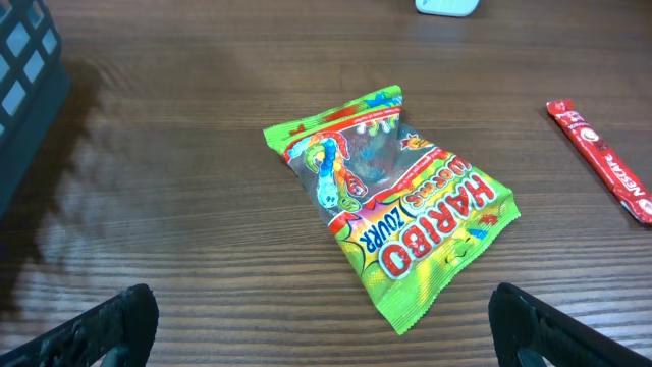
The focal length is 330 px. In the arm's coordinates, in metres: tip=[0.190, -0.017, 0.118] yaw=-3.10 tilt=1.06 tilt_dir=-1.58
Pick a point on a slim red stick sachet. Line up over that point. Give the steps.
Slim red stick sachet: at (623, 184)
Where the gripper would land: (304, 359)
Error right in the image ≈ 0.290 m
Error up in the image ≈ 0.148 m
Image right, in the arm's axes = (cos(yaw), sin(yaw)) = (cos(-3.10), sin(-3.10)) = (-0.999, -0.042)
Image up, in the arm's axes = (-sin(yaw), cos(yaw)) = (0.042, -0.999)
Move = error right × image right + error up × image up = 0.290 × (-0.999, -0.042) + 0.148 × (0.042, -0.999) = (-0.283, -0.160) m
Target = tip + move = (0.190, -0.017) + (-0.283, -0.160) = (-0.093, -0.177) m
Length of the move = √((-0.283)² + (-0.160)²) = 0.325 m
Lined up already (within 0.02 m)? 0.325 ≥ 0.02, so no
